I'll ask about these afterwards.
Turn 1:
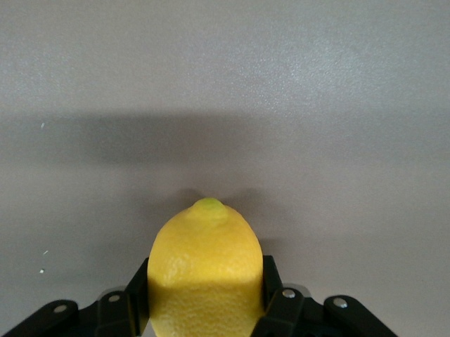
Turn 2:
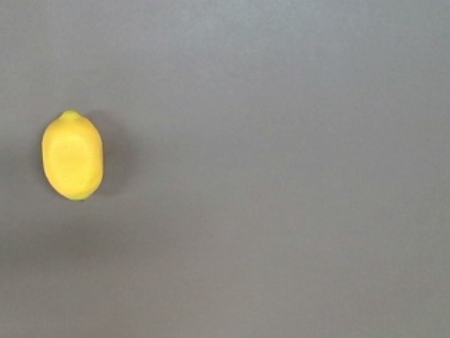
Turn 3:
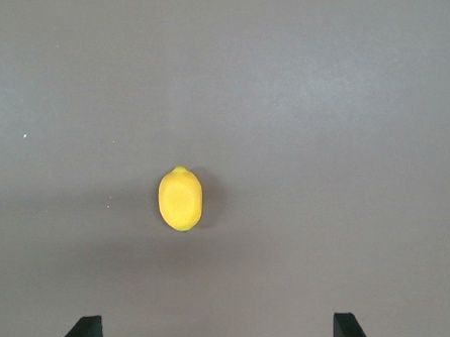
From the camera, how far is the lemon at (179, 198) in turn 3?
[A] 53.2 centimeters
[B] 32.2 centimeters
[A]
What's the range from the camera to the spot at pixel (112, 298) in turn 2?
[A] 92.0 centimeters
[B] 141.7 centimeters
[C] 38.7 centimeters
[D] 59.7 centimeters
[D]
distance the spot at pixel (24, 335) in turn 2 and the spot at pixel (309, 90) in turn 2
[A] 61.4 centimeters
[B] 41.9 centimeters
[B]
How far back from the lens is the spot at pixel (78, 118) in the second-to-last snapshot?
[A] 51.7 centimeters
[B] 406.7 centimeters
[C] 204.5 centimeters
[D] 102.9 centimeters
[A]
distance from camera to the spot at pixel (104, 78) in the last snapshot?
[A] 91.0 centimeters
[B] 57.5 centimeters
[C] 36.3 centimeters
[B]
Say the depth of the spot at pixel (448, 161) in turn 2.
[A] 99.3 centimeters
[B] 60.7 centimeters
[B]
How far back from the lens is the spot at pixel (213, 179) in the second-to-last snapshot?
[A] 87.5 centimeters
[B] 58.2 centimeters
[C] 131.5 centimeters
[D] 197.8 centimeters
[B]
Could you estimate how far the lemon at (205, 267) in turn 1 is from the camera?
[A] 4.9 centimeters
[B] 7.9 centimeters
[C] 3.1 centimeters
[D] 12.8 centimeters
[D]
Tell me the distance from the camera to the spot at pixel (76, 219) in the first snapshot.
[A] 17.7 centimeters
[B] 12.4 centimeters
[A]
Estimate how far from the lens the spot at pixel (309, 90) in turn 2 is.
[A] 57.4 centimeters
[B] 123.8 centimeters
[A]
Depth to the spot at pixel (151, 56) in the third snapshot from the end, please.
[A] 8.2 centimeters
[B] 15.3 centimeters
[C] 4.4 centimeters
[B]
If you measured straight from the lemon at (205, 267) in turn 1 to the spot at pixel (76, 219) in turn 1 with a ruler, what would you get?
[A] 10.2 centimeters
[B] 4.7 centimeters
[A]
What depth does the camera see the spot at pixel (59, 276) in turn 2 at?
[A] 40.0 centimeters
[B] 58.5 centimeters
[B]
